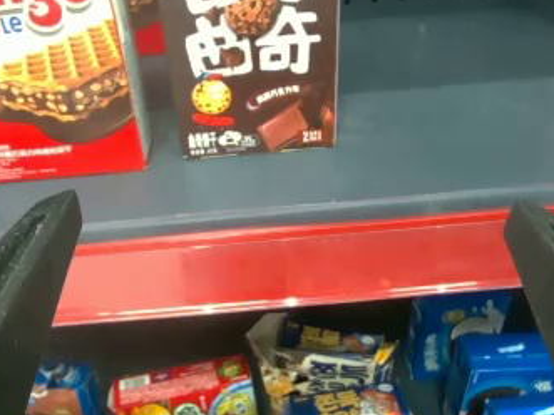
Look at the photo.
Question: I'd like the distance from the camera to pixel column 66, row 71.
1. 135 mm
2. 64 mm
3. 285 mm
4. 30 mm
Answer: 3

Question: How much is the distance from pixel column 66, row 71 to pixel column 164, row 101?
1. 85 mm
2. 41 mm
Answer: 1

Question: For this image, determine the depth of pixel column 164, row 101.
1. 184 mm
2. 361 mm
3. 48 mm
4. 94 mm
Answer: 2

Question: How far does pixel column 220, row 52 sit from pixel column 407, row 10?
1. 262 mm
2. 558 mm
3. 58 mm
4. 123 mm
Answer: 1

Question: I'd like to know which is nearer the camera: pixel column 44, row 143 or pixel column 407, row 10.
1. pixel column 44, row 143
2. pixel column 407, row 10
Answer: 1

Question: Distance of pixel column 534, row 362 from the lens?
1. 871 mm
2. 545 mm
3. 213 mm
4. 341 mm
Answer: 2

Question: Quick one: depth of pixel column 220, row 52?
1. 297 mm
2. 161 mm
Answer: 1

